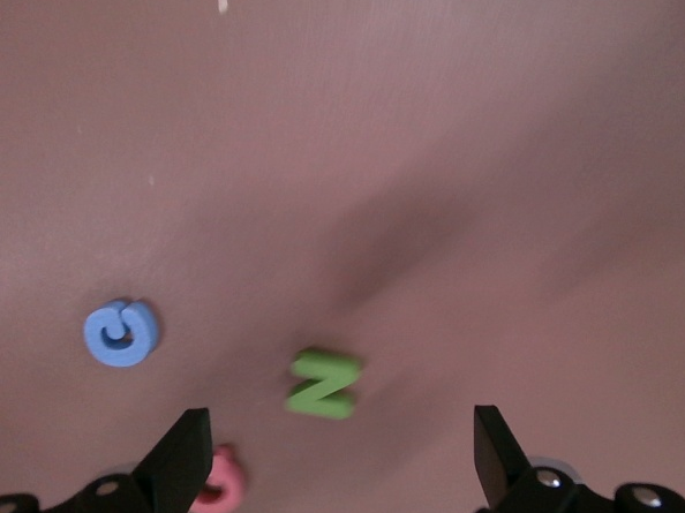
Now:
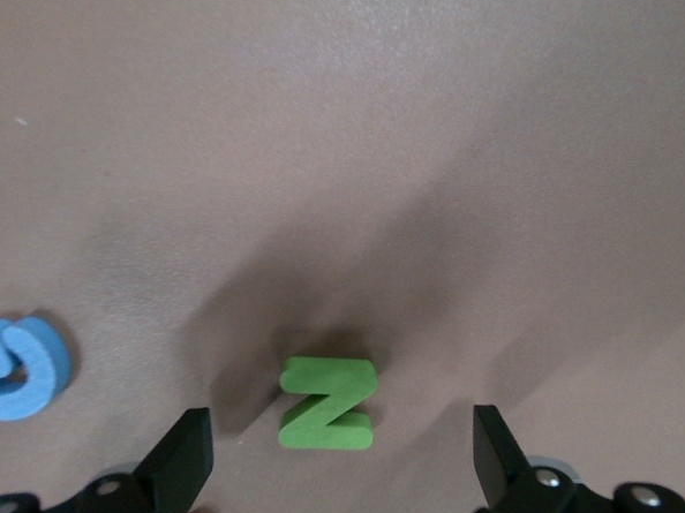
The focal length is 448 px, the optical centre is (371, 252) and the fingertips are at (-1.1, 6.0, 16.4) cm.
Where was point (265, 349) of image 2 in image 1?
[293, 335]
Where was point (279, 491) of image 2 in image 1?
[282, 439]
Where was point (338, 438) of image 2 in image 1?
[325, 409]
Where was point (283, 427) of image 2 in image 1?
[288, 397]
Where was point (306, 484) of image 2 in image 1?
[300, 437]
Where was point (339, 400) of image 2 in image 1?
[330, 384]
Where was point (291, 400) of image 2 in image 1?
[296, 380]
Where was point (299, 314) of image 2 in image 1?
[325, 306]
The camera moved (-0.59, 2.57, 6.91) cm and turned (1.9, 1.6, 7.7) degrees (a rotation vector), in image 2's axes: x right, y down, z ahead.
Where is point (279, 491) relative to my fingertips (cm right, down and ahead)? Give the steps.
Match in image 1: (282, 439)
Lens distortion: small
Without the rotation = (282, 439) rotated by (-1.9, -1.6, -7.7) degrees = (295, 469)
Shift in y = 469 - 491 = -22 px
Pixels from centre = 469 - 252 = 217 px
Depth = (focal length * move down - pixels from centre * move ahead) / shift = (448 * 2.57 - 217 * 6.91) / (-22) = (1151.36 - 1499.47) / (-22) = -348.11 / (-22) = 15.8 cm
Right of the camera = (x - centre x) * depth / focal length = (279 - 371) * 15.8 / 448 = -3.2 cm
Down from the camera = (y - centre y) * depth / focal length = (491 - 252) * 15.8 / 448 = 8.4 cm
Offset = (right, down, depth) - fingertips = (-3.2, 8.4, 15.8) - (-1.1, 6.0, 16.4) = (-2.1, 2.4, -0.6) cm
Between the fingers? no
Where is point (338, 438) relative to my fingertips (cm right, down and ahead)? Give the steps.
Match in image 1: (325, 409)
Lens distortion: small
Without the rotation = (325, 409) rotated by (-1.9, -1.6, -7.7) degrees = (335, 432)
Shift in y = 432 - 438 = -6 px, too small to triangulate
Depth by eye: about 14.5 cm
Right of the camera = (x - centre x) * depth / focal length = (338 - 371) * 14.5 / 448 = -1.1 cm
Down from the camera = (y - centre y) * depth / focal length = (438 - 252) * 14.5 / 448 = 6.0 cm
Offset = (right, down, depth) - fingertips = (-1.1, 6.0, 14.5) - (-1.1, 6.0, 16.4) = (0.0, 0.0, -1.9) cm
Between the fingers? yes
